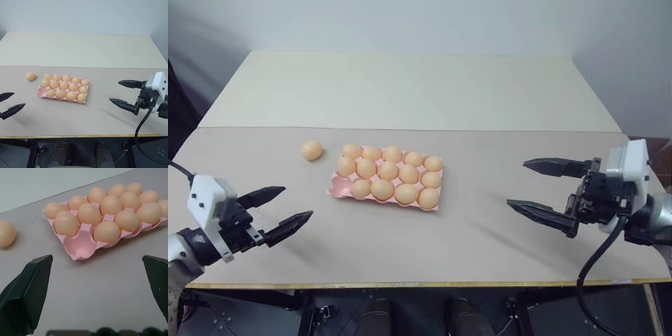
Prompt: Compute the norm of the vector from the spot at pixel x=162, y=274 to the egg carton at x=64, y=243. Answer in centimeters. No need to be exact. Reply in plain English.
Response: The distance separating the spot at pixel x=162, y=274 and the egg carton at x=64, y=243 is roughly 15 cm.

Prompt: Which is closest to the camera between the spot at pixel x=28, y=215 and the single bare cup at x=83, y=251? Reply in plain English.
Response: Comparing how far the spot at pixel x=28, y=215 and the single bare cup at x=83, y=251 are from the camera, the nearer is the single bare cup at x=83, y=251.

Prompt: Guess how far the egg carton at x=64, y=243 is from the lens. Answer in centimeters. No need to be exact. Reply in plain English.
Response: The camera sees the egg carton at x=64, y=243 at a depth of 20 cm.

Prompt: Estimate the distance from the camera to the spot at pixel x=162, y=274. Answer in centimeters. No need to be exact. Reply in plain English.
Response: The distance from the camera to the spot at pixel x=162, y=274 is 8 cm.

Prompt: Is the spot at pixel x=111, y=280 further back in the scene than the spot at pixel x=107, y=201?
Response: No.

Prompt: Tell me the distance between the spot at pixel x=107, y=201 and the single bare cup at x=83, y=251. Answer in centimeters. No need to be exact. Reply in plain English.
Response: The actual distance between the spot at pixel x=107, y=201 and the single bare cup at x=83, y=251 is close to 11 cm.

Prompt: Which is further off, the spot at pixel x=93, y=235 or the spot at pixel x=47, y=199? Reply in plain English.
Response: From the camera's viewpoint, the farther of the spot at pixel x=93, y=235 and the spot at pixel x=47, y=199 is the spot at pixel x=47, y=199.

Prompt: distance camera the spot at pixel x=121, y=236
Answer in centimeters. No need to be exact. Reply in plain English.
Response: The distance between the lens and the spot at pixel x=121, y=236 is 21 cm.

